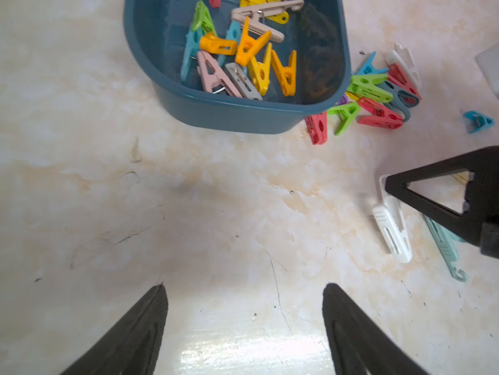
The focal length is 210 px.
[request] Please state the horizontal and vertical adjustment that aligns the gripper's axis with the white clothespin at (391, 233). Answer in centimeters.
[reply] right by 14.8 centimeters / down by 4.7 centimeters
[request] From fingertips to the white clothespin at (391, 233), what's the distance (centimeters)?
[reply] 18.4 centimeters
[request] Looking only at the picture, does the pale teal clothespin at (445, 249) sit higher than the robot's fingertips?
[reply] yes
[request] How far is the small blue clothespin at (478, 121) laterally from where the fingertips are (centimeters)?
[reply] right by 33.2 centimeters
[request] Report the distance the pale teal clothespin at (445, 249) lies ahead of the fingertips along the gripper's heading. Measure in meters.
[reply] 0.108 meters
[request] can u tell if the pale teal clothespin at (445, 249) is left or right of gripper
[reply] right
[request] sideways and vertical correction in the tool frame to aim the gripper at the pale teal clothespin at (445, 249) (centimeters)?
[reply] right by 22.1 centimeters / down by 7.5 centimeters
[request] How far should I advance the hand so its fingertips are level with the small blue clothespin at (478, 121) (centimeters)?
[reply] 23.2 centimeters
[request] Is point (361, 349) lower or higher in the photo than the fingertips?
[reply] lower
